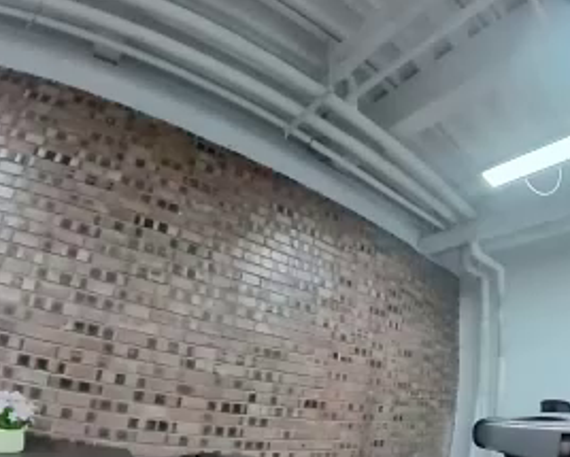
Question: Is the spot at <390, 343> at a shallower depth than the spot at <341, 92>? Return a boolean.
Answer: false

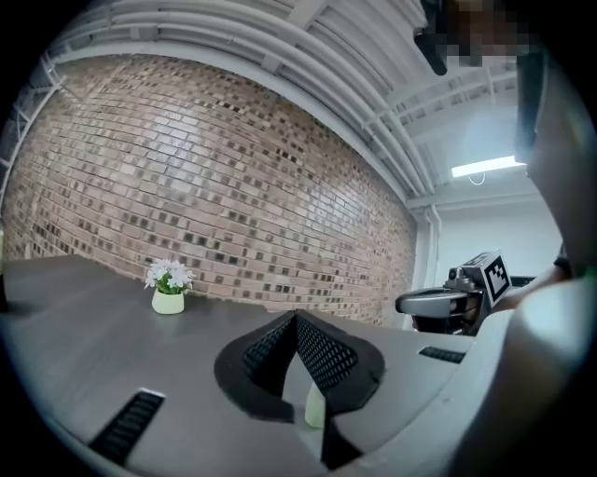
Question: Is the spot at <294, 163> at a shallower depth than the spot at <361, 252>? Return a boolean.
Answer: true

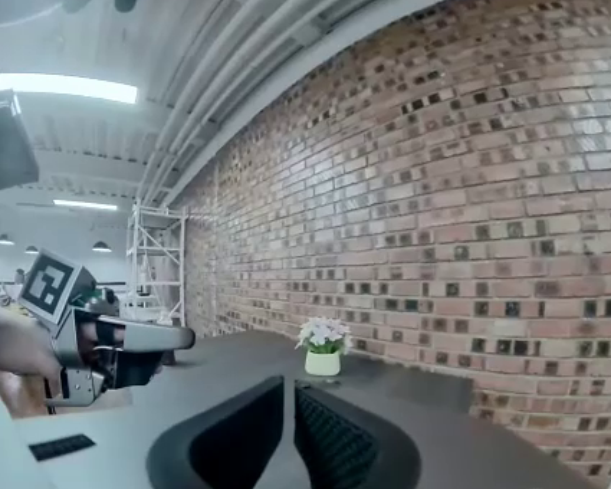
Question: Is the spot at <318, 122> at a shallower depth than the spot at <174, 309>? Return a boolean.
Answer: true

